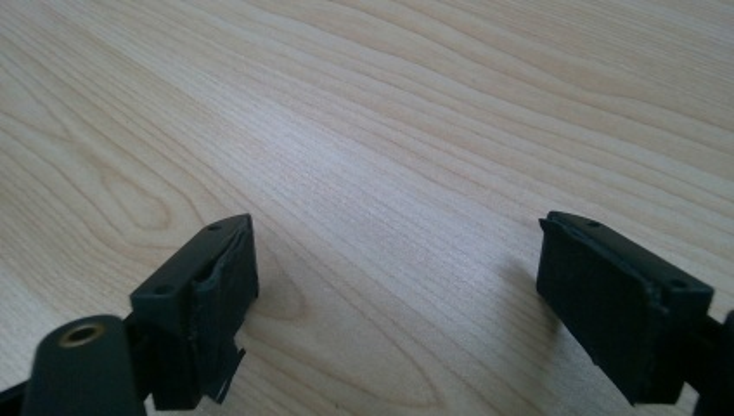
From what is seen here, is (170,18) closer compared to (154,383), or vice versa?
(154,383)

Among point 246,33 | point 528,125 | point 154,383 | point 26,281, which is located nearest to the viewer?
point 154,383

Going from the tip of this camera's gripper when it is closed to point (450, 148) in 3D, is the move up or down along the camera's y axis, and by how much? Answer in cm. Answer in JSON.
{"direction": "up", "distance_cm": 2.9}

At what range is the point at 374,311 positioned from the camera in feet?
0.327

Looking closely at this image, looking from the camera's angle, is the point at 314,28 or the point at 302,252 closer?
the point at 302,252

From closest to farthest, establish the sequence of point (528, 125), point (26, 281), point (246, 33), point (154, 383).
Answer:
point (154, 383), point (26, 281), point (528, 125), point (246, 33)

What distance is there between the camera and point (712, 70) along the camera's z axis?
0.144 m

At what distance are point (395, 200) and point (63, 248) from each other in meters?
0.098

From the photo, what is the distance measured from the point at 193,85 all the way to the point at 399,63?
0.257 feet

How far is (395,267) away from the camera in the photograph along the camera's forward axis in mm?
105

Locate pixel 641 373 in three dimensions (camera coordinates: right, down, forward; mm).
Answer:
(46, 27, 62)

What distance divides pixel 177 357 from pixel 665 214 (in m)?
0.136

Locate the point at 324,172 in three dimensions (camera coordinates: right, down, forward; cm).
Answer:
(-1.3, -1.2, 12.1)

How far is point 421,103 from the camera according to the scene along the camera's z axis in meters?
0.136

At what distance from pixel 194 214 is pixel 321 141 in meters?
0.046

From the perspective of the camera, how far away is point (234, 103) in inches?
5.33

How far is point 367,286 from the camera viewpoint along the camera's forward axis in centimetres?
10.3

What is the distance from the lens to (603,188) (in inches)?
4.66

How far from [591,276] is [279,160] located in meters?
0.093

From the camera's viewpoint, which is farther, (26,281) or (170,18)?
(170,18)

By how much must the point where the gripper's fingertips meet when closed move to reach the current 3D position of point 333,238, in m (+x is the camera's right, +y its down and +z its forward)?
(-0.018, 0.000, -0.003)

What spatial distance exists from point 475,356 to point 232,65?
0.132 m

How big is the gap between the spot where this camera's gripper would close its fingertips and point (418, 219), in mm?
9

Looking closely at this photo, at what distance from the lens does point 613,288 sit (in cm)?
6.7

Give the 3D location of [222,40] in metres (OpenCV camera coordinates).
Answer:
(-0.058, -0.069, 0.152)

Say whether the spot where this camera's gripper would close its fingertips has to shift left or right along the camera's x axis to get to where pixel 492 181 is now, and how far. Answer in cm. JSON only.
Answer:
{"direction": "right", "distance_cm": 3.1}

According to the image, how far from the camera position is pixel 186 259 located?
69 mm
